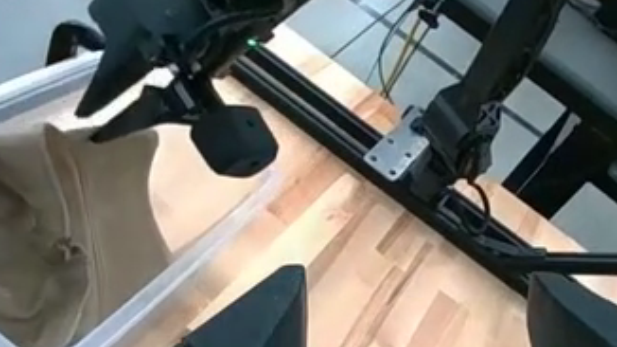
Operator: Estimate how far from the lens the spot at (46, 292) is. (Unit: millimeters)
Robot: 491mm
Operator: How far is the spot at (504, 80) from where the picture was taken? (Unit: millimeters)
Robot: 637mm
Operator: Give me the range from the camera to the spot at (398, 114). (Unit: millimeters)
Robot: 951mm
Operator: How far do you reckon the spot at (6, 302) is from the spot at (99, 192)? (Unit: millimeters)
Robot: 104mm
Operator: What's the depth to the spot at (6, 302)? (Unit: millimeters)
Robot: 475mm
